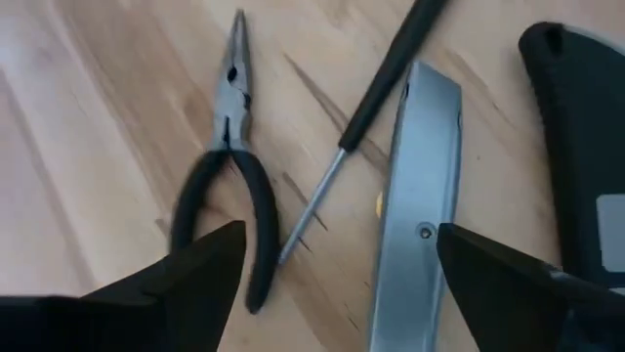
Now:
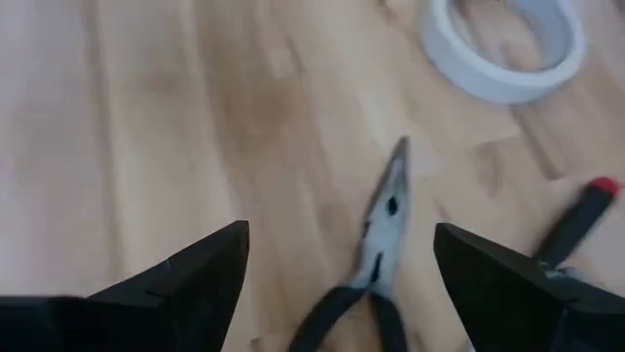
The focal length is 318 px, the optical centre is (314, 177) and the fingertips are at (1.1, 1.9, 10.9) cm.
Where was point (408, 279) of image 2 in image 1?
[263, 130]
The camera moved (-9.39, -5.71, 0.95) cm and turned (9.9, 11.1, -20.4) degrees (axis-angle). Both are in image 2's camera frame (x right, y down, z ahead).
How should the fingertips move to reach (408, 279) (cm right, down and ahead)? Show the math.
Match in image 1: (263, 130)
Lens distortion: small
Without the rotation = (263, 130) rotated by (-9.9, -11.1, 20.4) degrees = (210, 157)
Disparity in x = 210 - 408 = -198 px
Pixels from centre = 210 - 314 = -104 px
Depth = (focal length · move right - pixels from centre · move ahead) / disparity = (318 · (-9.39) - (-104) · 0.95) / (-198) = (-2986.02 - (-98.8)) / (-198) = -2887.22 / (-198) = 14.6 cm
Right of the camera = (x - centre x) · depth / focal length = (408 - 314) · 14.6 / 318 = 4.3 cm
Down from the camera = (y - centre y) · depth / focal length = (279 - 177) · 14.6 / 318 = 4.7 cm
From the fingertips = (right, down, depth) - fingertips = (4.3, 4.7, 14.6) - (1.1, 1.9, 10.9) = (3.2, 2.8, 3.7) cm
Is that point where the fingertips would close? no
